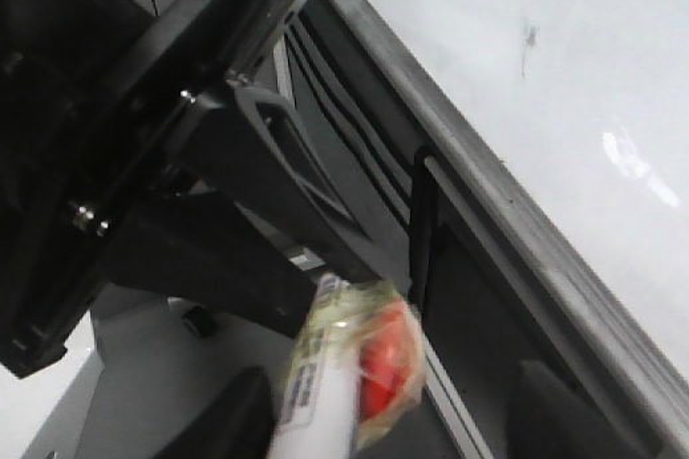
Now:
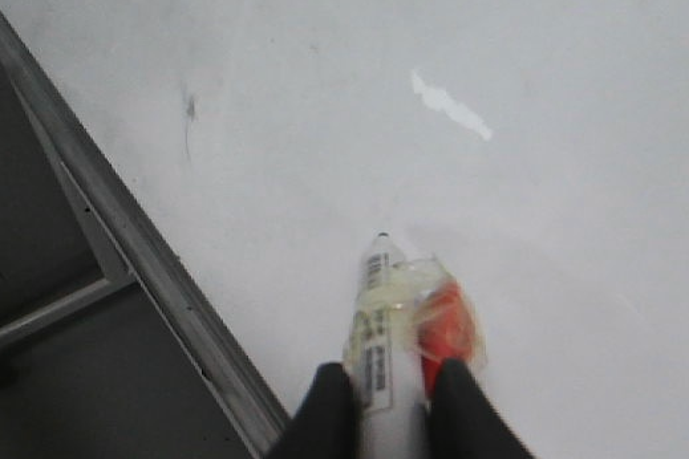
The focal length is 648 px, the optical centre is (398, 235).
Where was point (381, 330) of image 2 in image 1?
moved
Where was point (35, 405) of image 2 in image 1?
[229, 356]
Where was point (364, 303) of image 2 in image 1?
moved
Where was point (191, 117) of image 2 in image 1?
[531, 45]
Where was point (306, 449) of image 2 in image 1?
on the gripper
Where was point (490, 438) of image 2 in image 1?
on the gripper
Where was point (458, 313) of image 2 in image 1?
moved
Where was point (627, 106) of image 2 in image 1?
out of view
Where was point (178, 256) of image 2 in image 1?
[501, 160]
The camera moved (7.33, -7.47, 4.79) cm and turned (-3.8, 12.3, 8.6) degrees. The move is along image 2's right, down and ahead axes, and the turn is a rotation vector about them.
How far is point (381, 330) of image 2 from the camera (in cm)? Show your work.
Match in image 1: it moved, so can't triangulate
Depth: about 11.9 cm
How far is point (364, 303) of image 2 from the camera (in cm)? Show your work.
Match in image 1: it moved, so can't triangulate
Depth: about 13.5 cm
